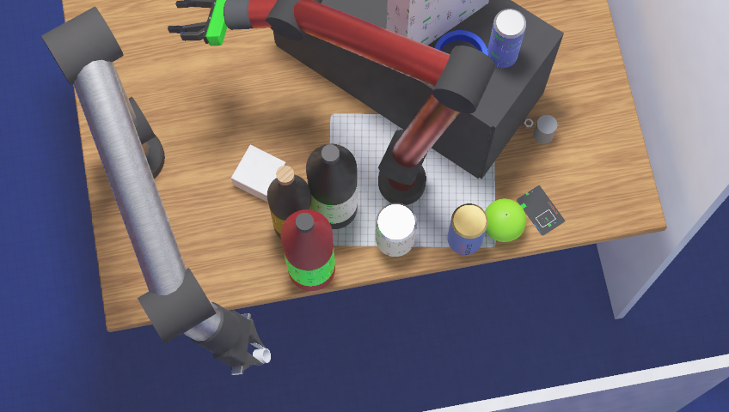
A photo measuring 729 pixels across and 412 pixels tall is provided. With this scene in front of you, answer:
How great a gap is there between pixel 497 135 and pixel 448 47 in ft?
0.58

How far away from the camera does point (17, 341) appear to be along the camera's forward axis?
3.32 metres

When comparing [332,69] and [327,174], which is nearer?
[327,174]

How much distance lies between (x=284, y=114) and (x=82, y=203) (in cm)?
99.2

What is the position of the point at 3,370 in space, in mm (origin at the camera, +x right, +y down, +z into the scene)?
(-876, 399, 3303)

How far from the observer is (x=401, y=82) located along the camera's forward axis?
239.9 cm

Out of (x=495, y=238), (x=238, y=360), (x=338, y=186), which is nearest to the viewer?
(x=238, y=360)

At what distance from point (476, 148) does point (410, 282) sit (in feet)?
3.19

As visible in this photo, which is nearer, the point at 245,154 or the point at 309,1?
the point at 309,1

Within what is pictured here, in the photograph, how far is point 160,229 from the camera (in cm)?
203.1

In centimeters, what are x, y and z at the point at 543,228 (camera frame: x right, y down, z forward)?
(33.6, 4.3, 255.5)

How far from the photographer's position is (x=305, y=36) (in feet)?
8.23

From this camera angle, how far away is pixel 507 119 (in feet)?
7.84

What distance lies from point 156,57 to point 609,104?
88.1 cm

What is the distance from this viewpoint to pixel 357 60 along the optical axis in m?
2.44

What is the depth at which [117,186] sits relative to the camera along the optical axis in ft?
6.62

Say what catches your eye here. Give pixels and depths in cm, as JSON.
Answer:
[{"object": "can", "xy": [395, 229], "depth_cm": 243.9}]

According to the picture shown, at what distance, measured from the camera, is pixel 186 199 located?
2.57 meters
